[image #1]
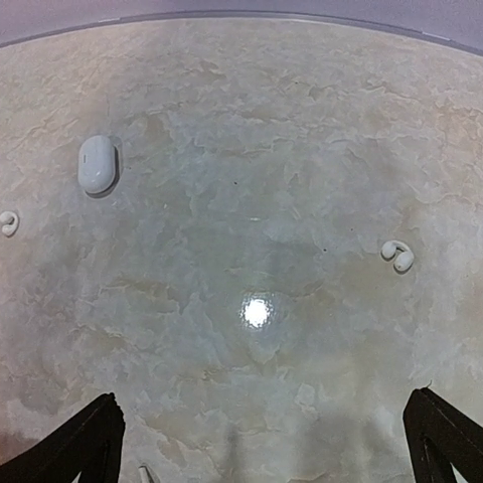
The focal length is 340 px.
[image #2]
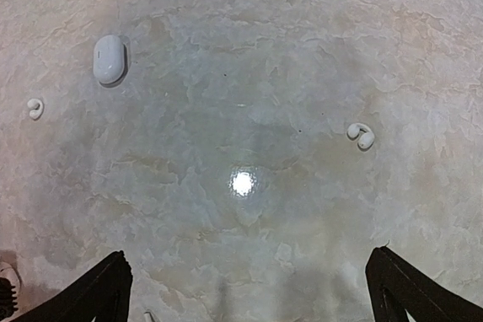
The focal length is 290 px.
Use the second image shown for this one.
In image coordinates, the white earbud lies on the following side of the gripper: right.
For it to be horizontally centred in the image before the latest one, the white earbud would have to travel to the left.
